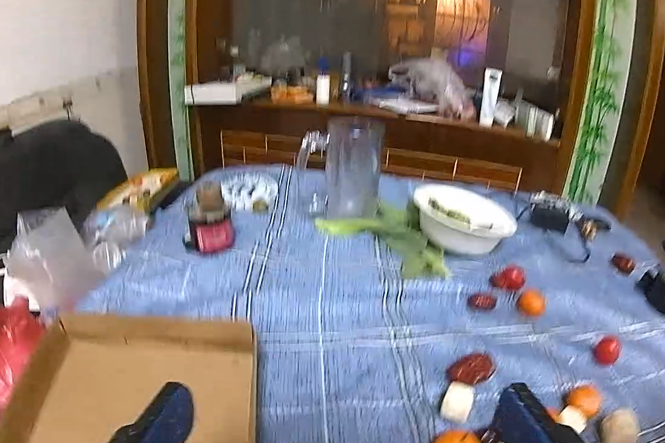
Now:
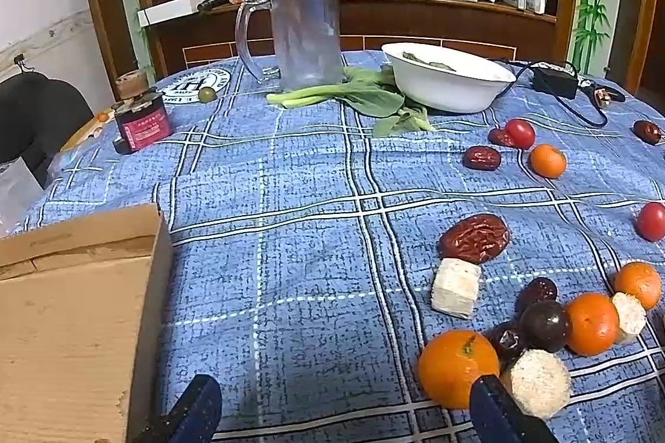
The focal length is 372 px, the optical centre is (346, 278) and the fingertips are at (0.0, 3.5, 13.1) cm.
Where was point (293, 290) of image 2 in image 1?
[349, 395]
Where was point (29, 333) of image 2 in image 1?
[128, 398]
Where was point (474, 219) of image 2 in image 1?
[473, 353]
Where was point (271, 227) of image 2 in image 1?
[329, 345]
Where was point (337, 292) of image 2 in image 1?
[379, 399]
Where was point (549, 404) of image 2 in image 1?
out of view
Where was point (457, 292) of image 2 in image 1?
[457, 404]
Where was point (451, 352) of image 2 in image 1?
[452, 442]
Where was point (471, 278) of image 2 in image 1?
[467, 395]
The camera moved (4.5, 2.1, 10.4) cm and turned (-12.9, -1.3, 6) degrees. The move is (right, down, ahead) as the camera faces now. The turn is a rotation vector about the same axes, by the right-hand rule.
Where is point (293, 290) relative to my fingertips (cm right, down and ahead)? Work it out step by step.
In image 1: (349, 395)
Lens distortion: small
Without the rotation = (349, 395) rotated by (12.9, 1.3, -6) degrees = (365, 307)
Parallax in x = 365 - 293 = 72 px
Pixels from centre = 365 - 346 = 19 px
Depth = (focal length * move right - pixels from centre * move ahead) / parallax = (372 * 4.5 - 19 * 10.4) / 72 = (1674 - 197.6) / 72 = 1476.4 / 72 = 20.5 cm
Right of the camera = (x - centre x) * depth / focal length = (293 - 346) * 20.5 / 372 = -2.9 cm
Down from the camera = (y - centre y) * depth / focal length = (290 - 278) * 20.5 / 372 = 0.7 cm
From the fingertips = (right, down, depth) - fingertips = (-2.9, 0.7, 20.5) - (0.0, 3.5, 13.1) = (-2.9, -2.8, 7.4) cm
Between the fingers? no
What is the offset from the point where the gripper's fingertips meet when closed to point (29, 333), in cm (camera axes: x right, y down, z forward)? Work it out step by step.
In image 1: (128, 398)
Lens distortion: too large to triangulate
Depth by eye ~ 17.9 cm
Right of the camera ~ -21.3 cm
Down from the camera ~ 3.7 cm
From the fingertips = (right, down, depth) - fingertips = (-21.3, 3.7, 17.9) - (0.0, 3.5, 13.1) = (-21.3, 0.2, 4.8) cm
Between the fingers? no
